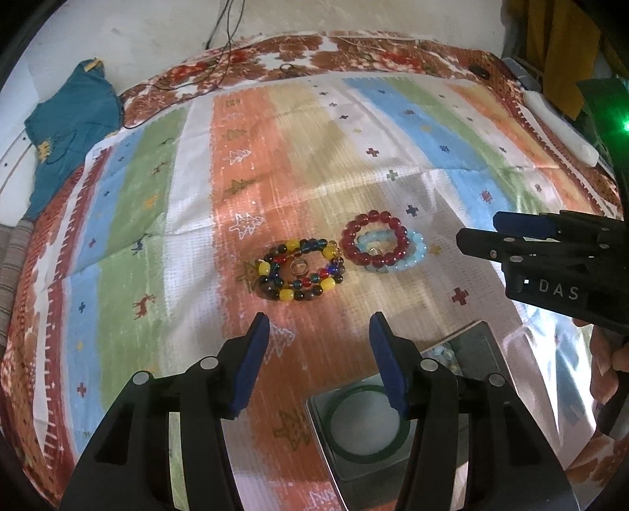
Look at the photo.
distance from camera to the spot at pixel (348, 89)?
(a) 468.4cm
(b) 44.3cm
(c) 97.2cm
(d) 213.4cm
(b) 44.3cm
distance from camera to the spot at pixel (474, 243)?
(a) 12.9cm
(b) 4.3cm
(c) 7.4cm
(a) 12.9cm
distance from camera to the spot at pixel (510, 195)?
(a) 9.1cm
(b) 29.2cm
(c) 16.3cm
(b) 29.2cm
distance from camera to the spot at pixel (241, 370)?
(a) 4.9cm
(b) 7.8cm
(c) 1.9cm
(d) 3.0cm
(b) 7.8cm
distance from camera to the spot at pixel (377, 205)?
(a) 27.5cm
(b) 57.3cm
(a) 27.5cm
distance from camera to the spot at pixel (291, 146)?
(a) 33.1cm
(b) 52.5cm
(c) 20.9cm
(a) 33.1cm
